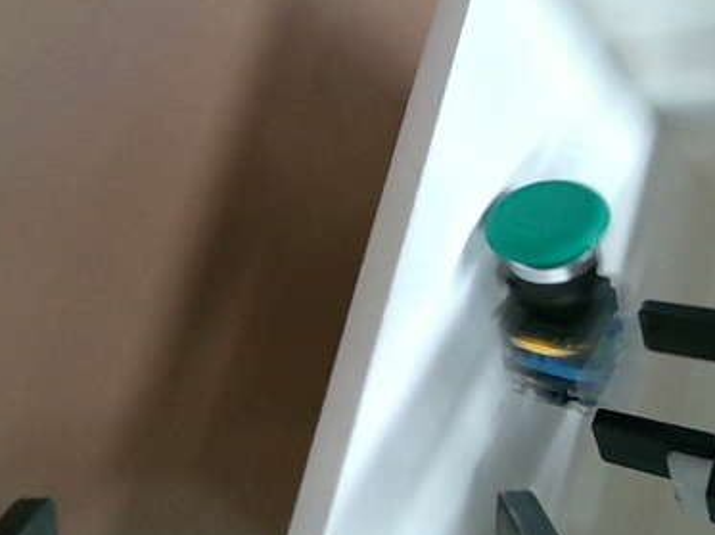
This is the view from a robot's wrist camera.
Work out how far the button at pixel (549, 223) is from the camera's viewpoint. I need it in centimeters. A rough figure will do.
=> 24 centimeters
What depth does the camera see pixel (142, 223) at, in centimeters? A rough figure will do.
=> 23 centimeters
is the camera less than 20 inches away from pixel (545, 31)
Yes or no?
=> yes
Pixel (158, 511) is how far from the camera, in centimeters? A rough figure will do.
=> 26 centimeters
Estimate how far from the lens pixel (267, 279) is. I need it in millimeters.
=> 279 millimeters
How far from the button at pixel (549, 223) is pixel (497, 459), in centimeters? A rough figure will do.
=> 9 centimeters
